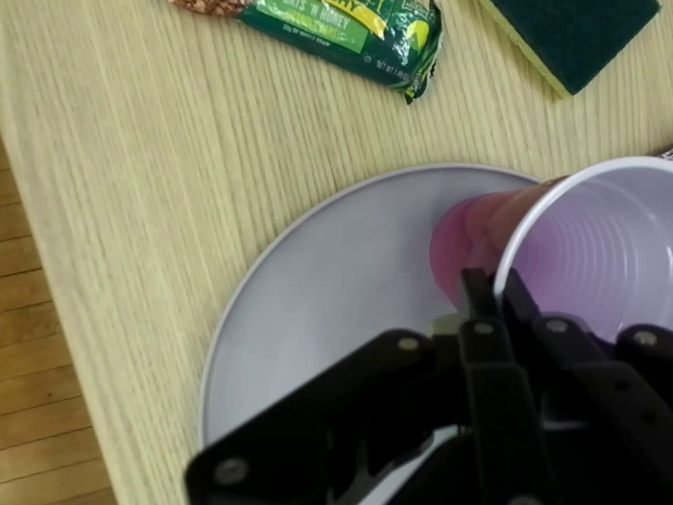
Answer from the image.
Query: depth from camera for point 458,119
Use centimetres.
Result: 29.2cm
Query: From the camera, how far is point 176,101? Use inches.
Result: 11.1in
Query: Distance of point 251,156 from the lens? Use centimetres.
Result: 28.6cm
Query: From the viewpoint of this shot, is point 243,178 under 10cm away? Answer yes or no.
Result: no
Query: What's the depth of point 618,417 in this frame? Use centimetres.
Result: 8.7cm
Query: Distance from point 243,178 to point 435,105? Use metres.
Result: 0.110m
